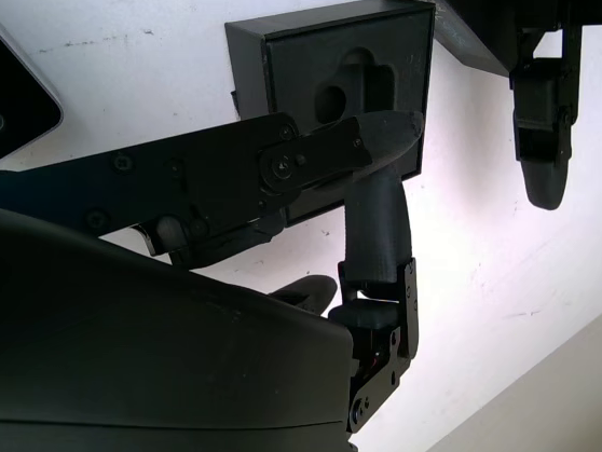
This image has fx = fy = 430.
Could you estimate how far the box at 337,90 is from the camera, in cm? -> Roughly 20.0 centimeters.
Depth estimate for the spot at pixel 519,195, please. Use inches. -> Roughly 15.0 inches.
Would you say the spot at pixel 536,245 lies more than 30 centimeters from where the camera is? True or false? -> True.
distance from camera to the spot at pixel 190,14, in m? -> Roughly 0.172 meters.
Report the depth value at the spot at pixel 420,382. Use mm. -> Roughly 472 millimeters.
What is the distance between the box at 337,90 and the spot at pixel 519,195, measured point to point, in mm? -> Roughly 259 millimeters.
